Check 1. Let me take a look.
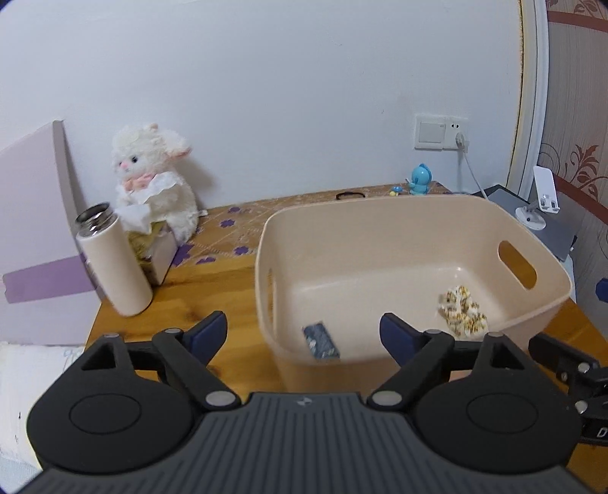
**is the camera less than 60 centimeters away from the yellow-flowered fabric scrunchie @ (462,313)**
yes

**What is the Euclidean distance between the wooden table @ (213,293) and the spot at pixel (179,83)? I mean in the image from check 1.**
40.2 centimeters

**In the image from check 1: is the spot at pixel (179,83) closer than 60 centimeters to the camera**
yes

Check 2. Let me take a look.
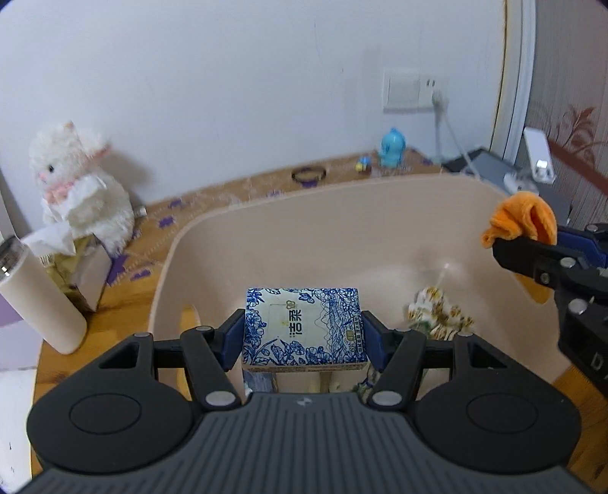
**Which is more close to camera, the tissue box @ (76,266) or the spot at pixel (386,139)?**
the tissue box @ (76,266)

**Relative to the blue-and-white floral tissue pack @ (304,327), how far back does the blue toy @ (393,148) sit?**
34.9 centimeters

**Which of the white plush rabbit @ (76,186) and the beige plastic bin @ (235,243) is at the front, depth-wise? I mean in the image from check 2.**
the beige plastic bin

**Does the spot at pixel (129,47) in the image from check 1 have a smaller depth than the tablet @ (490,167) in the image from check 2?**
yes

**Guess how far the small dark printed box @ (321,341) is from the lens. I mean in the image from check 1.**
29.9 centimeters

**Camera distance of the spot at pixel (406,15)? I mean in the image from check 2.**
39.0 centimeters

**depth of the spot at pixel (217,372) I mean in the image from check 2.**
7.2 centimeters

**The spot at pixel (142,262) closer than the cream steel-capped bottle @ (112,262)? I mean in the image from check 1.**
no

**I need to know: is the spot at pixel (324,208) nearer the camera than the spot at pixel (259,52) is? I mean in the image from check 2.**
yes

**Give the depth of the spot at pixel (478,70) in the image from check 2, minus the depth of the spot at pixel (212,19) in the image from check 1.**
12.4 centimeters

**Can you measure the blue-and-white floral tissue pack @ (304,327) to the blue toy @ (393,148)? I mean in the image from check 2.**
44.6 centimeters

